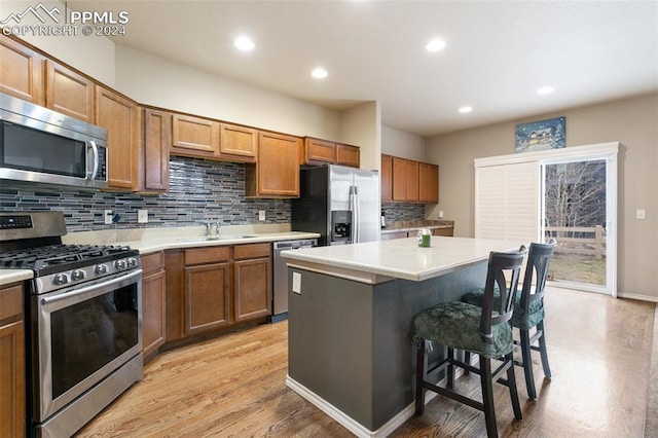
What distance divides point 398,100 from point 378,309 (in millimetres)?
3586

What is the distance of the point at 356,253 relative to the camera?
203cm

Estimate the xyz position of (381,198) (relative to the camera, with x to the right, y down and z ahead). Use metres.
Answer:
(0.90, -0.34, 5.32)

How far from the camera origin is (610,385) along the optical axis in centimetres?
217

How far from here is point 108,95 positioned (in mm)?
2465

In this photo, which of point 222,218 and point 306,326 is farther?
point 222,218

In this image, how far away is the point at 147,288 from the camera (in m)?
2.41

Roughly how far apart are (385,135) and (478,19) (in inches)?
130

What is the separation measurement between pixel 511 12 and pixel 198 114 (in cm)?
306

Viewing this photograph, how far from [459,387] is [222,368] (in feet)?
5.68

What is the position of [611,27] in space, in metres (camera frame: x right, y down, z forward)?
(2.37, -1.61, 2.64)

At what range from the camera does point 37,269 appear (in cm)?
153

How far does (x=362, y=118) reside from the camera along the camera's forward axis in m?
4.64

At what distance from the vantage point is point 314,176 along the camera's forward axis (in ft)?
13.0

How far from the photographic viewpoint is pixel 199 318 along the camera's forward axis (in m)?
2.86

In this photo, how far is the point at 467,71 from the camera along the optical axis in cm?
349

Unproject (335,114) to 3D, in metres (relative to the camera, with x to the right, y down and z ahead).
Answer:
(0.10, -1.63, 4.89)

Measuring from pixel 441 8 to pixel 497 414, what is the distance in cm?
282

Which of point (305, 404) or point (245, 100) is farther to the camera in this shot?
point (245, 100)

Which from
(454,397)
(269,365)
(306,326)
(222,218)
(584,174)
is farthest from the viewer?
(584,174)

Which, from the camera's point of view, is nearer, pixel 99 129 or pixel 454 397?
pixel 454 397

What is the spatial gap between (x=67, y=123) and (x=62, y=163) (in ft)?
0.86

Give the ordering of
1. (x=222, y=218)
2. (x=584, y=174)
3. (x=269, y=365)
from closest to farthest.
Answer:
1. (x=269, y=365)
2. (x=222, y=218)
3. (x=584, y=174)
